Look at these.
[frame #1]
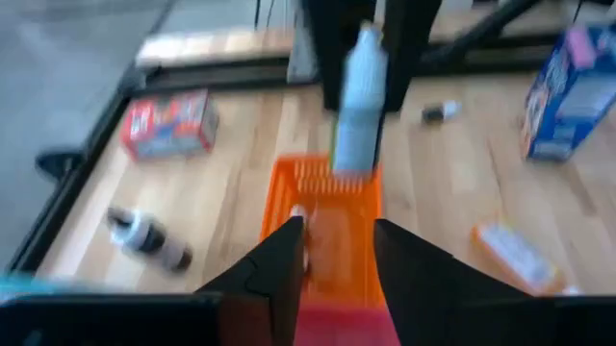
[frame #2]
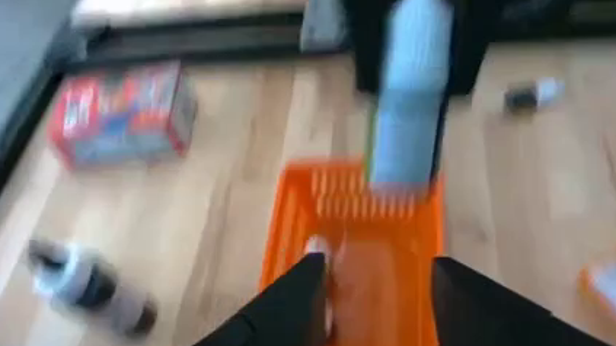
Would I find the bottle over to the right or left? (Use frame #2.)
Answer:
Left.
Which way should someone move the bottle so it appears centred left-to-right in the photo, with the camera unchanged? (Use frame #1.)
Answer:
Right.
